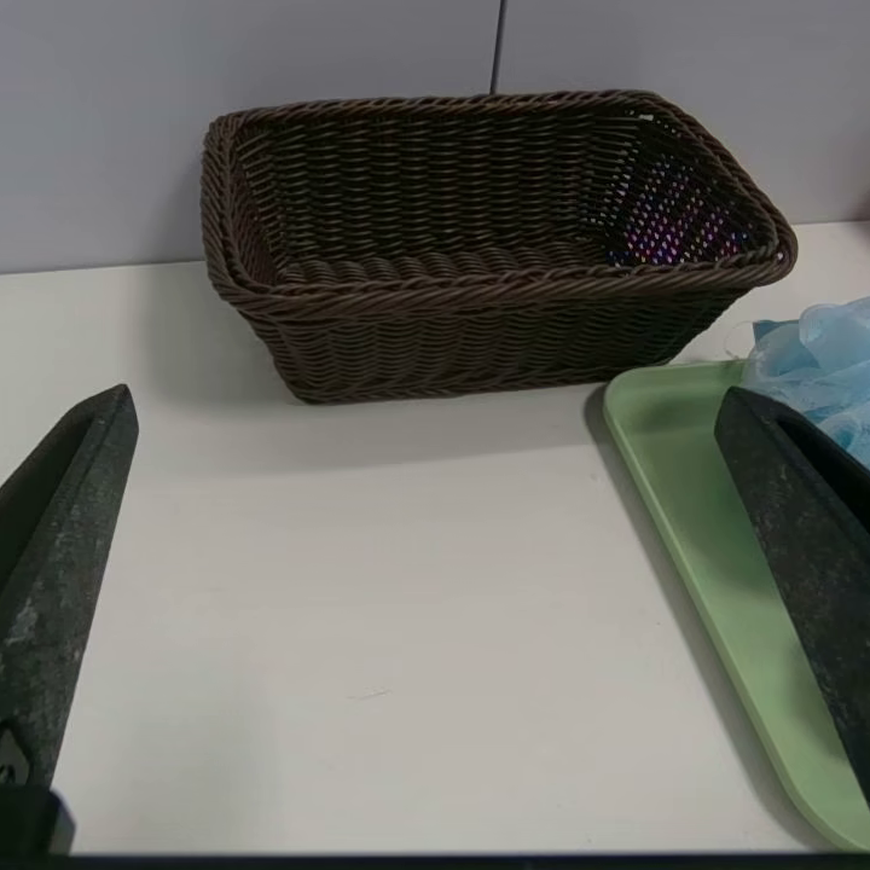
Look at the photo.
Please report the distance between the lens and the brown basket at pixel x=468, y=243.
It's 0.546 m away.
Check the length of the brown basket at pixel x=468, y=243.
About 0.293 m, I think.
